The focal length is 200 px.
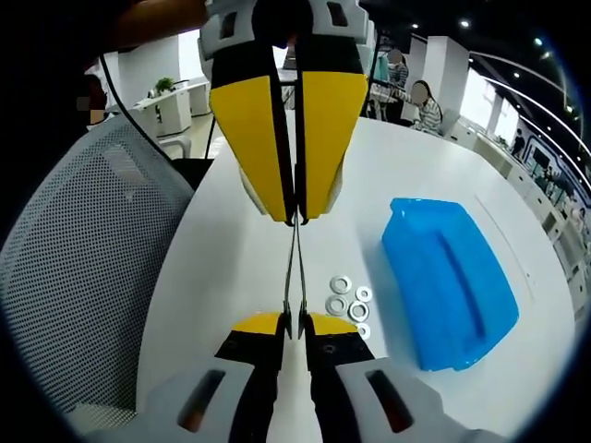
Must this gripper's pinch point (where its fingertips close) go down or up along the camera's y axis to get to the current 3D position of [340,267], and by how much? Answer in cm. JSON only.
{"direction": "up", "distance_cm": 2.1}

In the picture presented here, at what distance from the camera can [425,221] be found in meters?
0.197

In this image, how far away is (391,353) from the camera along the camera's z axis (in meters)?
0.120

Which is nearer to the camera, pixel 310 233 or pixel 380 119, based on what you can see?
pixel 310 233

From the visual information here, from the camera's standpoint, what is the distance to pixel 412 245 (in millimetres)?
146

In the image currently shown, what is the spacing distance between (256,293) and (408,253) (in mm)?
138

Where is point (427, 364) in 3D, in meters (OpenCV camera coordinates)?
(0.105, 0.113, 0.101)

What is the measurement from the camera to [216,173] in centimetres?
28.7

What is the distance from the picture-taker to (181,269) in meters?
0.164

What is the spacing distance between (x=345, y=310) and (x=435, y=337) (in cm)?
8.0

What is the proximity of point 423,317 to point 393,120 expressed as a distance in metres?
2.489

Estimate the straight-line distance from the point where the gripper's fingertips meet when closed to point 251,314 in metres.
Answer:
0.046

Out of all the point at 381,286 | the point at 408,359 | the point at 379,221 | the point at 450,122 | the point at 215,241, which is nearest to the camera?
the point at 408,359

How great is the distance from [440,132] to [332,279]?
2382 mm

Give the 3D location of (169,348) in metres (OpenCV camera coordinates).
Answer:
(-0.104, 0.101, 0.110)

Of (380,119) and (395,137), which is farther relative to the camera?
(380,119)

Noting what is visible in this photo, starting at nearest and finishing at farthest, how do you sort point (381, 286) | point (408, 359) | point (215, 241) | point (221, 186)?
point (408, 359)
point (381, 286)
point (215, 241)
point (221, 186)

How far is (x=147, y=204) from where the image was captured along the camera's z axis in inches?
7.08

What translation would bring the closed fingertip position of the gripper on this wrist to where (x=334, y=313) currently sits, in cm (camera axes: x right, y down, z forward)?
(2.7, 1.1, 2.2)

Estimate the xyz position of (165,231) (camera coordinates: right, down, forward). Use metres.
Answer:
(-0.164, 0.008, 0.204)

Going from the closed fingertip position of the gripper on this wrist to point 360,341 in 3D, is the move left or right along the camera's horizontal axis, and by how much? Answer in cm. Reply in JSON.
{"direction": "right", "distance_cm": 2.3}

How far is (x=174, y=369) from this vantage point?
0.320ft

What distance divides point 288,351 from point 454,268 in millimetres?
210

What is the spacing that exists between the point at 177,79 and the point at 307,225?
4967mm

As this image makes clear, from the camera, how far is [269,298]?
155mm

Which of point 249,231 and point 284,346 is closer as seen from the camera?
point 284,346

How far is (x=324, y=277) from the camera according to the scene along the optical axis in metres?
0.173
